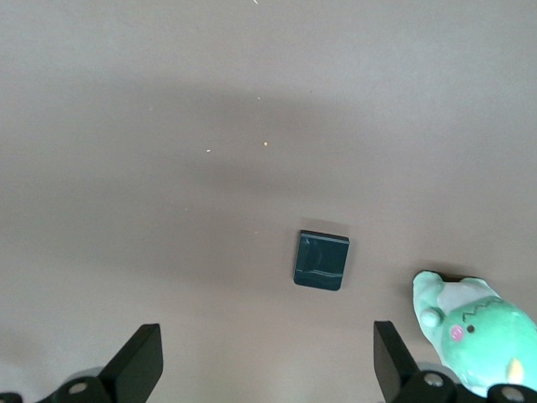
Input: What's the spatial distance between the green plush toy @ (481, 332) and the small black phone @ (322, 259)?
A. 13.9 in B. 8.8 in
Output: B
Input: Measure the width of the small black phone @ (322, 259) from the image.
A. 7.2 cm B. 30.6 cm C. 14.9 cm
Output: A
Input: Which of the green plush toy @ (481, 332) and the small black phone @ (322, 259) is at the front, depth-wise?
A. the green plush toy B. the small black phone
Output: A
